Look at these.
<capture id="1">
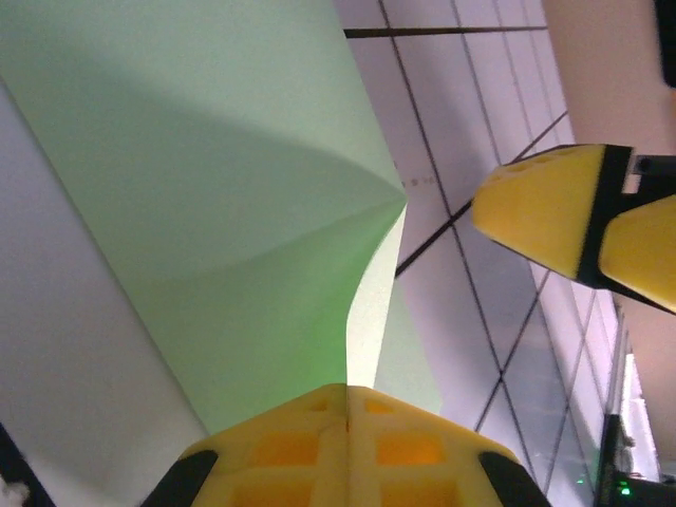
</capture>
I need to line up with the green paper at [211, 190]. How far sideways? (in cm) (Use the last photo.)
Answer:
3.6 cm left
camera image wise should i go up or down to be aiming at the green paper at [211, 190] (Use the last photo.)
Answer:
up
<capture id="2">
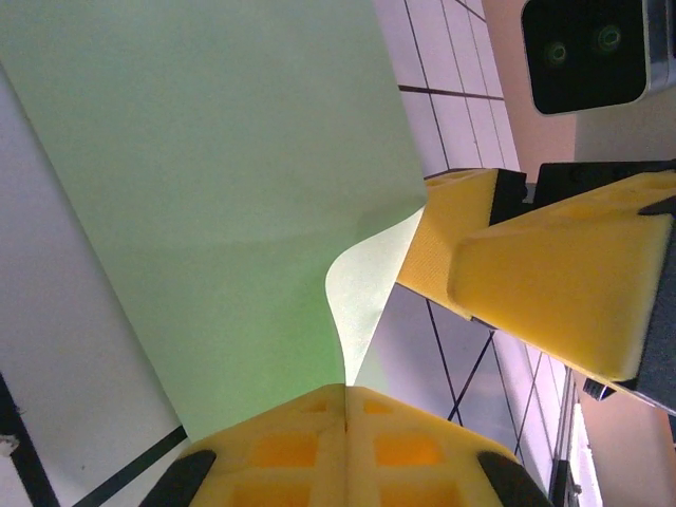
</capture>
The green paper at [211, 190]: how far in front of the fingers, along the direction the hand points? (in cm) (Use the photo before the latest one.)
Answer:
4.3 cm
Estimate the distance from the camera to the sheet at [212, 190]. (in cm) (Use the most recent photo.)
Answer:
13.2 cm
